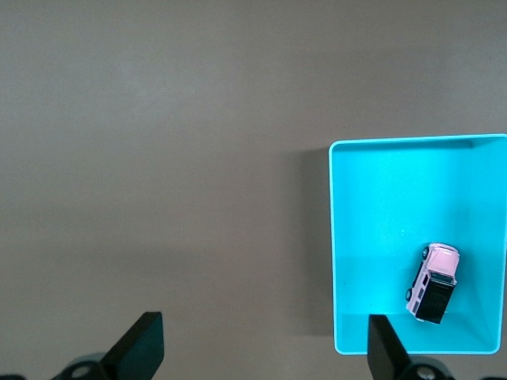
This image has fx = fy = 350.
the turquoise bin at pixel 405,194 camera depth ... 57 cm
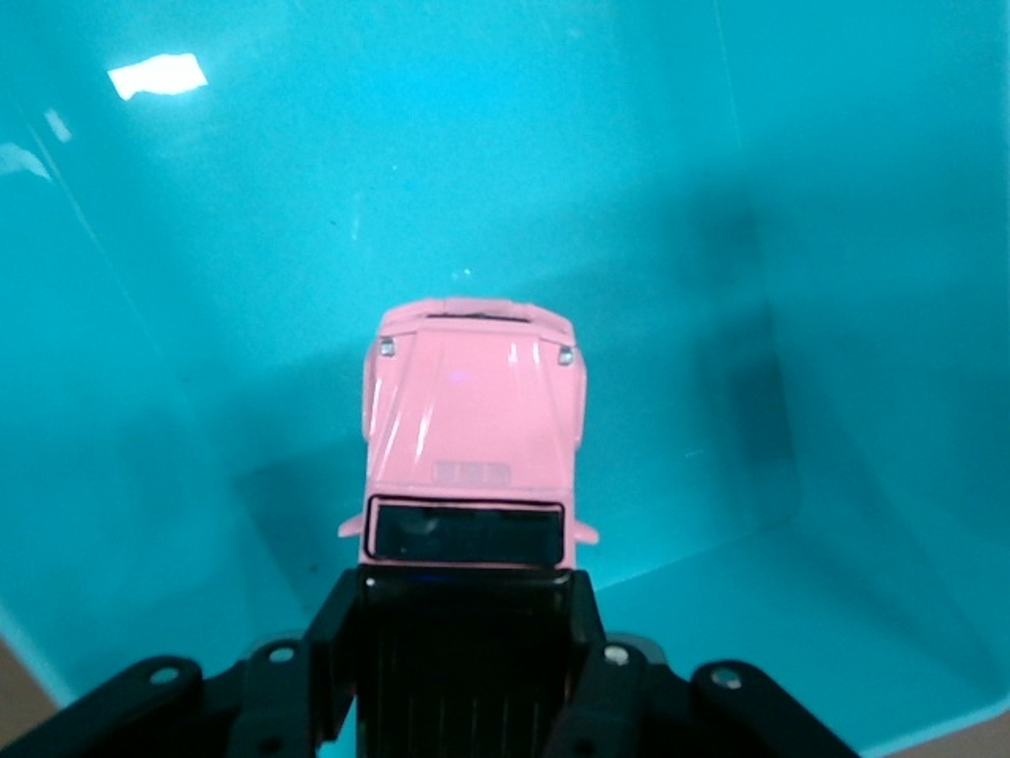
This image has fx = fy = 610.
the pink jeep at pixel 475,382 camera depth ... 13 cm
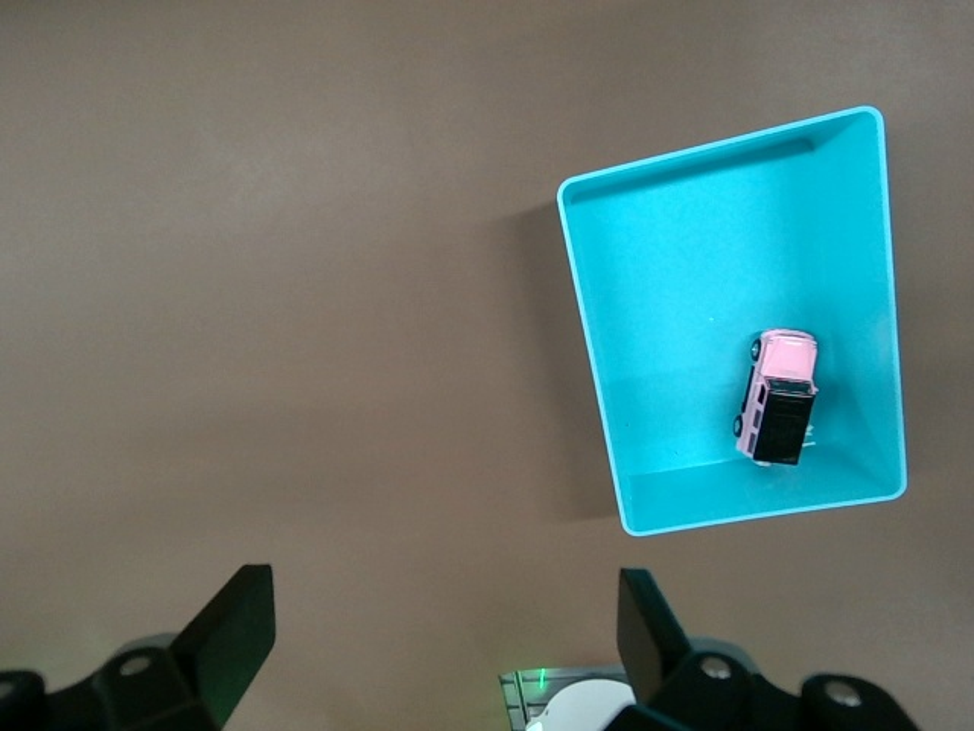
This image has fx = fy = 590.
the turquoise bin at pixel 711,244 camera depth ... 55 cm
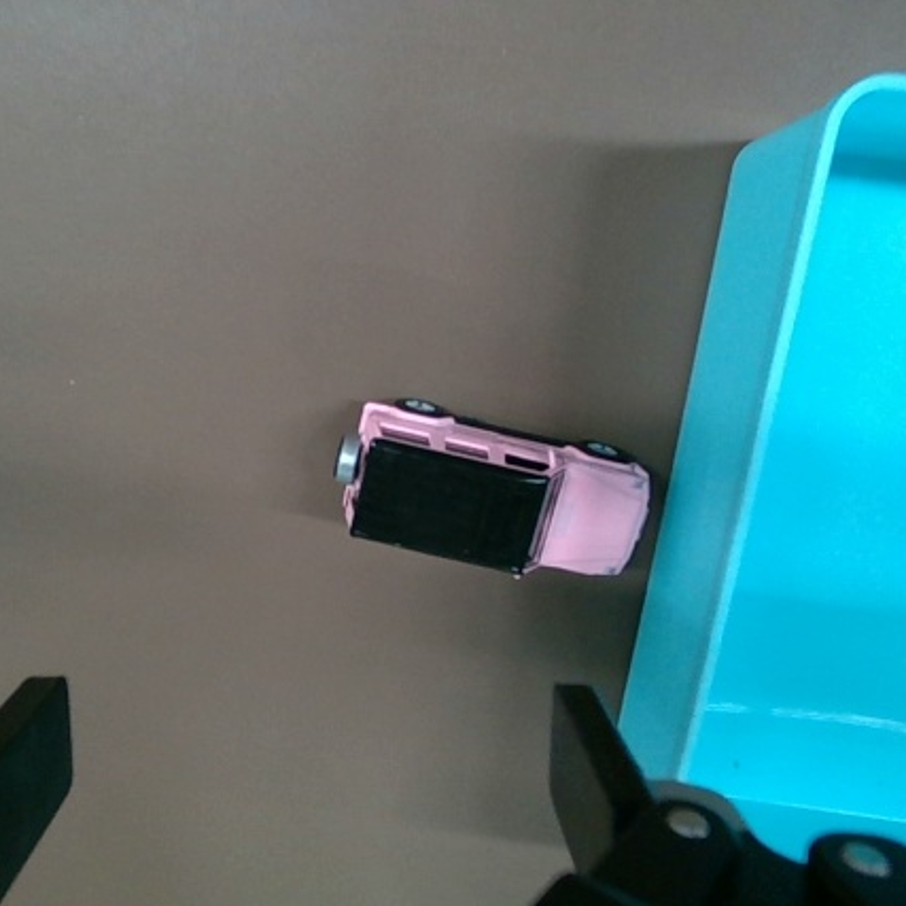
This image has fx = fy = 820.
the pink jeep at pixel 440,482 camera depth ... 31 cm
